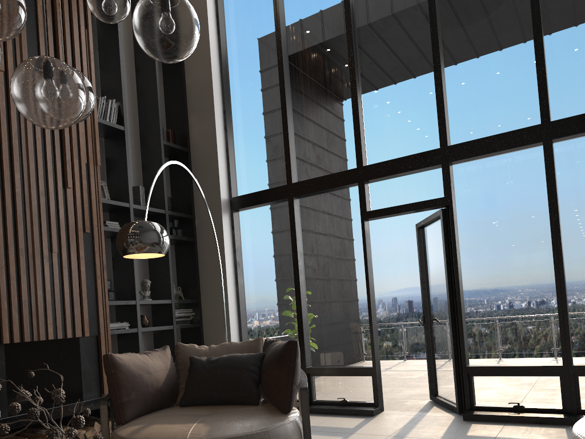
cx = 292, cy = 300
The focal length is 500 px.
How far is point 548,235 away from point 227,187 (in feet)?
11.6

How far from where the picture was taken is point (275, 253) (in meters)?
5.82

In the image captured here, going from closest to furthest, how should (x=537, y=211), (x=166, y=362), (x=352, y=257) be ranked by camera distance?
(x=166, y=362) < (x=537, y=211) < (x=352, y=257)

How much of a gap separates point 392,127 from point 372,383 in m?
2.60

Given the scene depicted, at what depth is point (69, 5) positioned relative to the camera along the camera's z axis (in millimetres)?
4656

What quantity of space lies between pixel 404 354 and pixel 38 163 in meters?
7.36

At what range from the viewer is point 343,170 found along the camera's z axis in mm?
5345

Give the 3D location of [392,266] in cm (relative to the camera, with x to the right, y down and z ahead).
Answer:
(461, -161, 2313)

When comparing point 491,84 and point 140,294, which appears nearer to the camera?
point 491,84

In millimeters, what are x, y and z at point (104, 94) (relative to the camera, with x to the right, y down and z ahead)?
(-2042, -2244, 5441)

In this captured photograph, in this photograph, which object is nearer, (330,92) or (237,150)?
(330,92)

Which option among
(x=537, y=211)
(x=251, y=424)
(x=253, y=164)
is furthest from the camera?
(x=253, y=164)

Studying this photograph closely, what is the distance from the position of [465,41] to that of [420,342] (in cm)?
596

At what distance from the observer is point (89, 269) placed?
15.1 feet

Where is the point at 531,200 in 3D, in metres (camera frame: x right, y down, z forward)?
(2.10, -0.88, 4.39)

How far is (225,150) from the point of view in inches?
238

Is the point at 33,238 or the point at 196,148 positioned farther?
the point at 196,148

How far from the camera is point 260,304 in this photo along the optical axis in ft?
19.5

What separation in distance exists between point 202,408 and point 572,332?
3.13m

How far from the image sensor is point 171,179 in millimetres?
6248

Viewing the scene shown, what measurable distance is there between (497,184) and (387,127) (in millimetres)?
1263

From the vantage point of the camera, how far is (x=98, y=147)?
4773 mm

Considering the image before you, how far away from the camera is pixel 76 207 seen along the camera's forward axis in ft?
14.8
